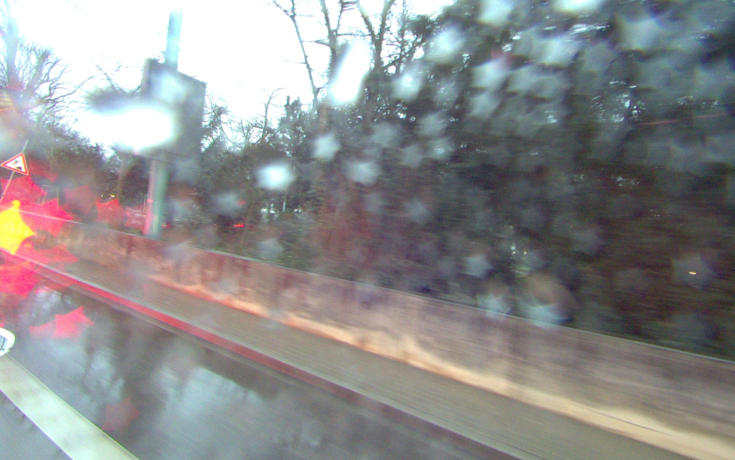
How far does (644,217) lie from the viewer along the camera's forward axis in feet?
15.9

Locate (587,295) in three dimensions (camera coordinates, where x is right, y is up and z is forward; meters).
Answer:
(3.00, -0.73, 5.20)

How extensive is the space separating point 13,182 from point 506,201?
25.9m

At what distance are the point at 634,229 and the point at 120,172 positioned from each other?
1516cm

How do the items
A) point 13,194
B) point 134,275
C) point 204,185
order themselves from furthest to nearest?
1. point 13,194
2. point 204,185
3. point 134,275

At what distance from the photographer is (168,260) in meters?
6.97

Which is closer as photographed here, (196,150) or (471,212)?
(471,212)

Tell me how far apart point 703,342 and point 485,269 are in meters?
2.79

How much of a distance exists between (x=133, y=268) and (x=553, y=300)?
7812mm

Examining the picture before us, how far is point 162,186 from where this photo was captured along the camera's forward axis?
825 centimetres

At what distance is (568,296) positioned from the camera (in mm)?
5468

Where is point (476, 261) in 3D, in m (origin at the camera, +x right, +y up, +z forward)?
(1.73, -0.33, 6.11)

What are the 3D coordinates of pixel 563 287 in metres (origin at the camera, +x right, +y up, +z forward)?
(2.81, -0.66, 5.47)

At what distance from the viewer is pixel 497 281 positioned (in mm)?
6021

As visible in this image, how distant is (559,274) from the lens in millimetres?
5516

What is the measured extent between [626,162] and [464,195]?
93.8 inches

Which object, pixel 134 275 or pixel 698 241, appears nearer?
pixel 698 241

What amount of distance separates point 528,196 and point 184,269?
19.4ft

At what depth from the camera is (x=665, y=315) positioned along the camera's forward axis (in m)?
4.66

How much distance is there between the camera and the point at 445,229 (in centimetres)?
617

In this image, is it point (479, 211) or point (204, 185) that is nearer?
point (479, 211)

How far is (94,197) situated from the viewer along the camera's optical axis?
1556 cm

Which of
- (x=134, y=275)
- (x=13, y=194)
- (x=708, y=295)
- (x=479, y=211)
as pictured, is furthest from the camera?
(x=13, y=194)
